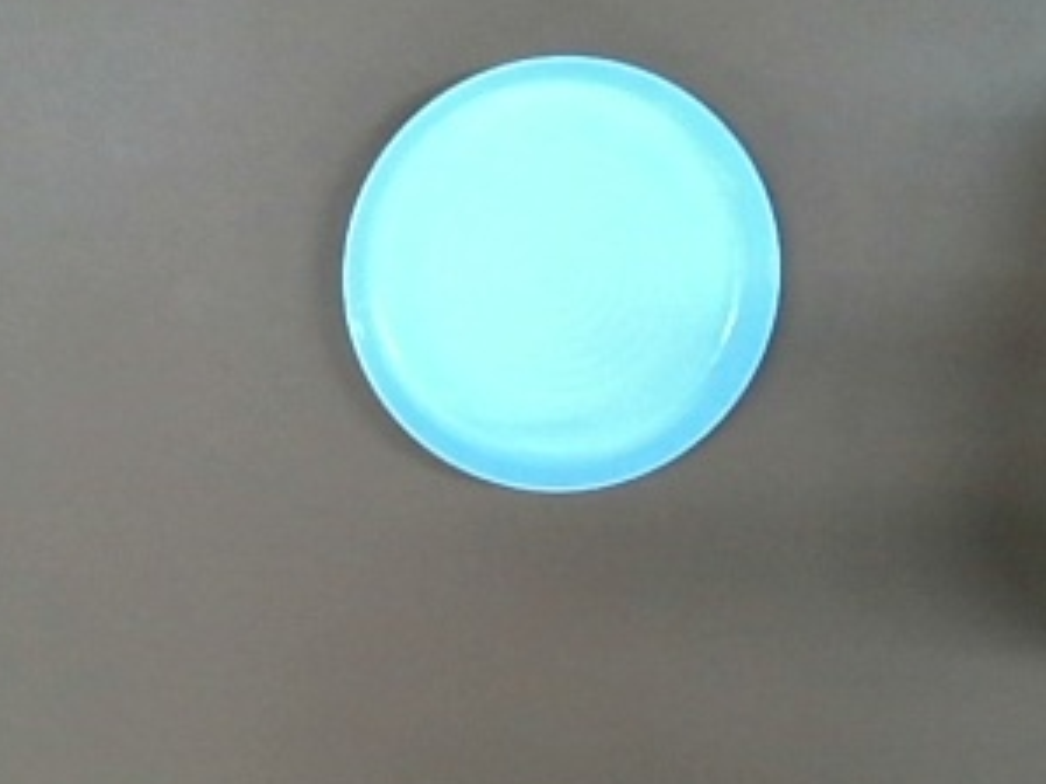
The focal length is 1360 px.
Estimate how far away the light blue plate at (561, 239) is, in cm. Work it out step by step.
Actual size ≈ 18.6 cm
Edges: (561, 57), (561, 491)
Apparent size = 491 - 57 = 434 px
Depth = focal length · actual size / apparent size = 1360 · 18.6 / 434 = 58.3 cm
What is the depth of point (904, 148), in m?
0.584
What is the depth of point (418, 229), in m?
0.590
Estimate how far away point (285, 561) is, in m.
0.622
